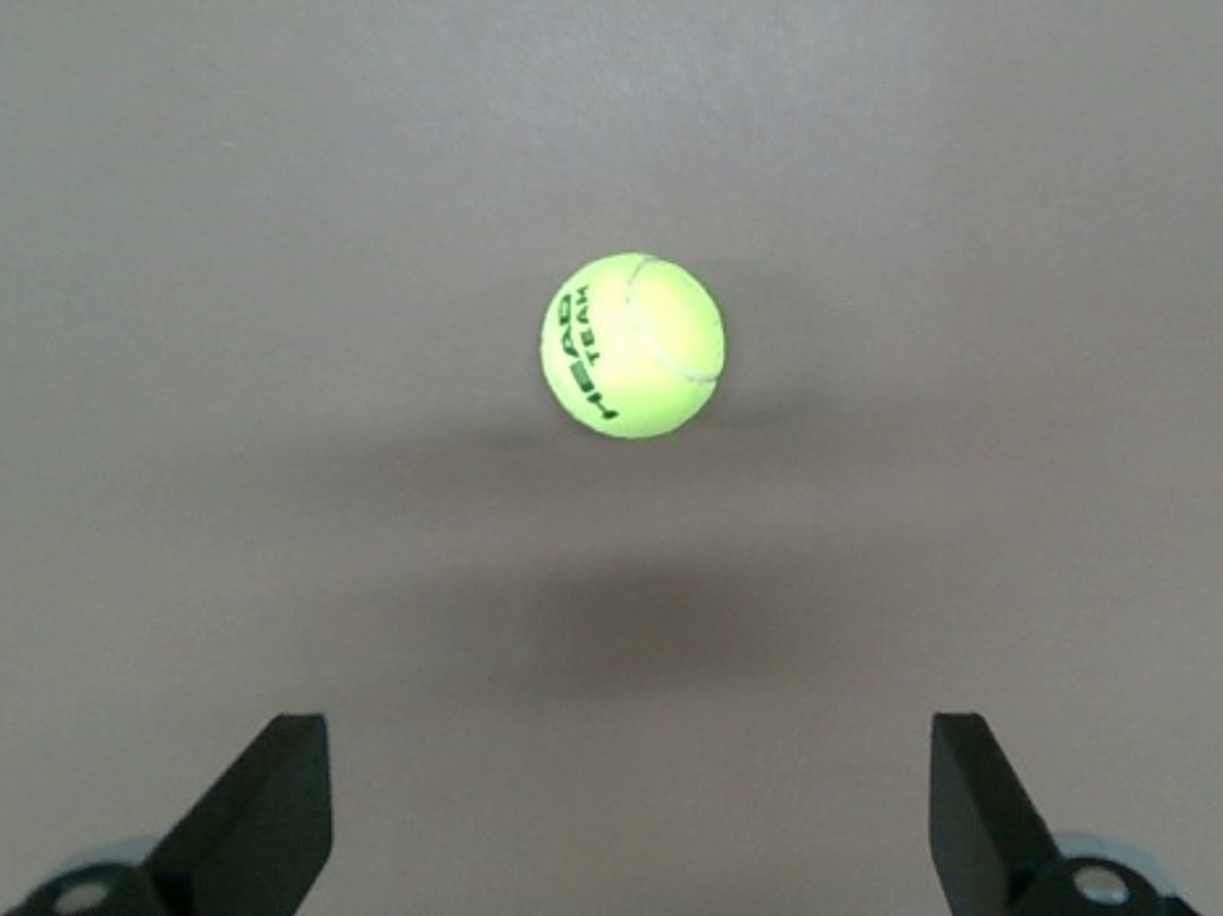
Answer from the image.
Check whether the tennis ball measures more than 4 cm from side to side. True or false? true
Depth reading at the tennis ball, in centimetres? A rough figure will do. around 34 cm
